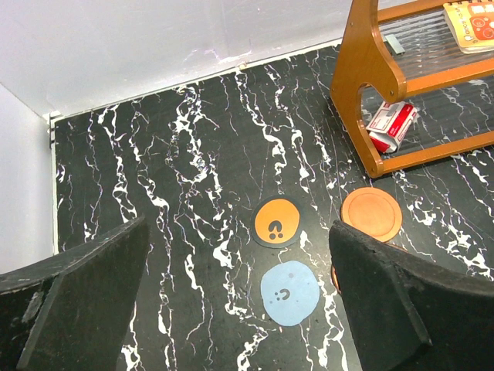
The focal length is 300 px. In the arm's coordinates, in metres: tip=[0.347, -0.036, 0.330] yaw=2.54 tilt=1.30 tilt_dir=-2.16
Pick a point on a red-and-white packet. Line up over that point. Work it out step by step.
Red-and-white packet: pixel (393, 126)
Spot straight below the gripper: (253, 291)
Error right in the picture ≈ 0.227 m
Error up in the picture ≈ 0.244 m
Picture right, in the arm's axes = (cos(yaw), sin(yaw)) = (cos(2.54), sin(2.54)) = (-0.824, 0.566)
Picture up, in the arm's axes = (-sin(yaw), cos(yaw)) = (-0.566, -0.824)
Move = error right × picture right + error up × picture up = 0.227 × (-0.824, 0.566) + 0.244 × (-0.566, -0.824) = (-0.325, -0.073) m
Goal = tip + move = (0.347, -0.036) + (-0.325, -0.073) = (0.022, -0.109) m
Length of the move = √((-0.325)² + (-0.073)²) = 0.333 m
Lined up before the move (within 0.02 m)? 0.333 ≥ 0.02, so no
